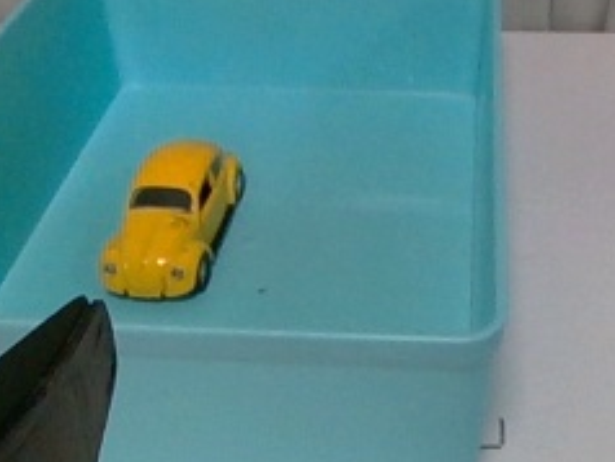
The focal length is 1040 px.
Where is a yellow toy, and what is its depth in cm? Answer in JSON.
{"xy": [192, 184], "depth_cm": 46.6}
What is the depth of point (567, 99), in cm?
63.8
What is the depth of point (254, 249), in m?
0.49
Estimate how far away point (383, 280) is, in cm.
47.5
